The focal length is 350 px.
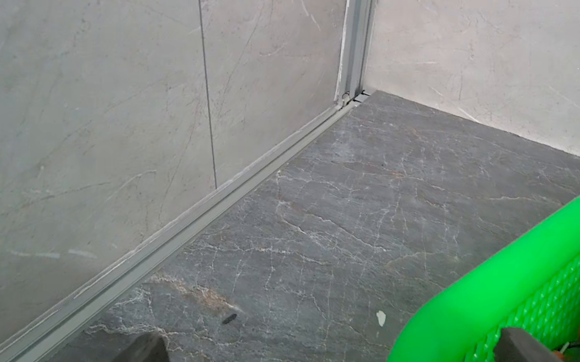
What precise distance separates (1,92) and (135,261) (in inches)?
6.55

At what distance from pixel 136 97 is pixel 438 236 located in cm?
26.9

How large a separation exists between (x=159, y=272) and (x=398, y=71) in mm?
424

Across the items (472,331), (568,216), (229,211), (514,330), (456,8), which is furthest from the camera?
(456,8)

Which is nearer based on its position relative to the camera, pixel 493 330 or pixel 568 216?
pixel 493 330

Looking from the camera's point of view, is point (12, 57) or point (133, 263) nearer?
point (12, 57)

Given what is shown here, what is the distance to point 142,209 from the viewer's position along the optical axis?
0.341 metres

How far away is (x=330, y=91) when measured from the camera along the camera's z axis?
1.795 ft

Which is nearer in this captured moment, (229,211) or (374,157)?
(229,211)

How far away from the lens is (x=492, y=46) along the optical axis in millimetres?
427

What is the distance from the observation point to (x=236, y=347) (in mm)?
225

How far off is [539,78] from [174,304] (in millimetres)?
472

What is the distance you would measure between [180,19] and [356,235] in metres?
0.221

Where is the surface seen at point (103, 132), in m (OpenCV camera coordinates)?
(-0.137, -0.036, 0.280)

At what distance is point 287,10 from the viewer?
1.286ft

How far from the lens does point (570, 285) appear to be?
17.1 cm

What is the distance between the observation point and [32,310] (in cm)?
29.4

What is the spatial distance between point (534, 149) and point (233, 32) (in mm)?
375

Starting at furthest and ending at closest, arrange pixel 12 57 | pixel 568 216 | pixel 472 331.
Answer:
pixel 12 57 → pixel 568 216 → pixel 472 331

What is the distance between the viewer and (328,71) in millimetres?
525

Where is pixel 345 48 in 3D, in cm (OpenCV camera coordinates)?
(8.7, -19.2, 52.4)

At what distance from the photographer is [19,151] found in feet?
0.793

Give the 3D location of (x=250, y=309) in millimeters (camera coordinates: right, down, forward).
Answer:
(-24, 79, 245)
